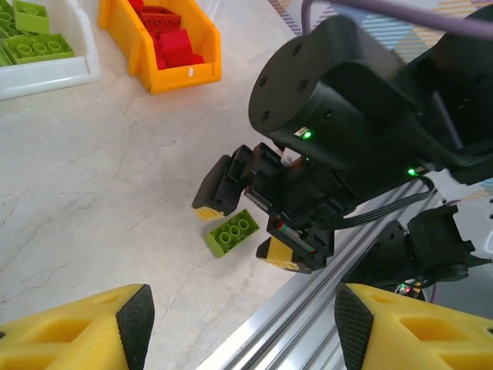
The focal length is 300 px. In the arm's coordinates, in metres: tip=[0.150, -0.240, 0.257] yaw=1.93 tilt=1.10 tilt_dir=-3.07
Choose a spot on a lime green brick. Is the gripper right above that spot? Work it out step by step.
Lime green brick: pixel (25, 49)
Spot straight below the gripper: (118, 352)
Error right in the picture ≈ -0.169 m
Error up in the picture ≈ 0.301 m
Picture right, in the arm's axes = (cos(yaw), sin(yaw)) = (cos(1.93), sin(1.93)) = (-0.352, 0.936)
Picture up, in the arm's axes = (-sin(yaw), cos(yaw)) = (-0.936, -0.352)
Move = error right × picture right + error up × picture up = -0.169 × (-0.352, 0.936) + 0.301 × (-0.936, -0.352) = (-0.222, -0.264) m
New position = tip + move = (0.150, -0.240) + (-0.222, -0.264) = (-0.072, -0.504) m
Length of the move = √((-0.222)² + (-0.264)²) = 0.345 m
Lined up (within 0.02 m)? 0.345 ≥ 0.02, so no
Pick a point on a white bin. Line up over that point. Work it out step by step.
White bin: pixel (69, 21)
Spot straight below the gripper: (118, 352)
Error right in the picture ≈ -0.131 m
Error up in the picture ≈ 0.325 m
Picture right, in the arm's axes = (cos(yaw), sin(yaw)) = (cos(1.93), sin(1.93)) = (-0.352, 0.936)
Picture up, in the arm's axes = (-sin(yaw), cos(yaw)) = (-0.936, -0.352)
Move = error right × picture right + error up × picture up = -0.131 × (-0.352, 0.936) + 0.325 × (-0.936, -0.352) = (-0.258, -0.237) m
New position = tip + move = (0.150, -0.240) + (-0.258, -0.237) = (-0.108, -0.477) m
Length of the move = √((-0.258)² + (-0.237)²) = 0.350 m
Lined up before moving (within 0.02 m)? 0.350 ≥ 0.02, so no
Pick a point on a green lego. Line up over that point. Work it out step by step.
Green lego: pixel (240, 227)
Spot straight below the gripper: (118, 352)
Error right in the picture ≈ 0.111 m
Error up in the picture ≈ 0.137 m
Picture right, in the arm's axes = (cos(yaw), sin(yaw)) = (cos(1.93), sin(1.93)) = (-0.352, 0.936)
Picture up, in the arm's axes = (-sin(yaw), cos(yaw)) = (-0.936, -0.352)
Move = error right × picture right + error up × picture up = 0.111 × (-0.352, 0.936) + 0.137 × (-0.936, -0.352) = (-0.167, 0.056) m
New position = tip + move = (0.150, -0.240) + (-0.167, 0.056) = (-0.017, -0.184) m
Length of the move = √((-0.167)² + 0.056²) = 0.176 m
Lined up before moving (within 0.02 m)? 0.176 ≥ 0.02, so no
